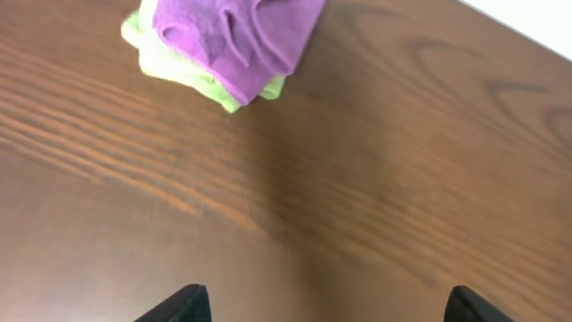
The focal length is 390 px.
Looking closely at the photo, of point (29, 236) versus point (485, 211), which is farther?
point (485, 211)

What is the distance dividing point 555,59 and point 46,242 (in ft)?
1.984

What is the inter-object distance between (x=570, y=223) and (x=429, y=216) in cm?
19.9

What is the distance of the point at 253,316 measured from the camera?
325mm

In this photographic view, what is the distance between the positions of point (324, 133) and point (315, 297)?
0.503 feet

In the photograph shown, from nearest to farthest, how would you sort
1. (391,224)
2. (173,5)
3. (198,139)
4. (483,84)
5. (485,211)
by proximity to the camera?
(173,5) < (198,139) < (391,224) < (485,211) < (483,84)

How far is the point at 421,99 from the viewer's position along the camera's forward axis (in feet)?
1.374

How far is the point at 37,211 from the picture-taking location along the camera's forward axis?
30.8cm

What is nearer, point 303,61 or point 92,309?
point 92,309

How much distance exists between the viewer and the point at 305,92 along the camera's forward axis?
15.18 inches

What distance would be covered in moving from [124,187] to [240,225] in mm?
98

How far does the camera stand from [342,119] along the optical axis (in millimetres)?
389

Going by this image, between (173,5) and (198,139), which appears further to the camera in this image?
(198,139)

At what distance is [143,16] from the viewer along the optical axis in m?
0.325

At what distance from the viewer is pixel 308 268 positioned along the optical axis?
345mm

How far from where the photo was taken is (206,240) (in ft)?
1.088

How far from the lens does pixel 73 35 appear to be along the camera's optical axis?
1.135 ft

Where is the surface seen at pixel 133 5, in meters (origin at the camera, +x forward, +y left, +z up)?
(0.364, 0.135, 0.139)

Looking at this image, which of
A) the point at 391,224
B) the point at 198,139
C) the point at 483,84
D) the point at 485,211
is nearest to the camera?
the point at 198,139

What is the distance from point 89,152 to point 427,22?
0.379 meters

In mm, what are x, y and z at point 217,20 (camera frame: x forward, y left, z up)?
(300, 50, 105)

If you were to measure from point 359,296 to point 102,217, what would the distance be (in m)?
0.227

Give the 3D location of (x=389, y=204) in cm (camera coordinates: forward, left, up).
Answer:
(38.0, -10.3, -4.3)
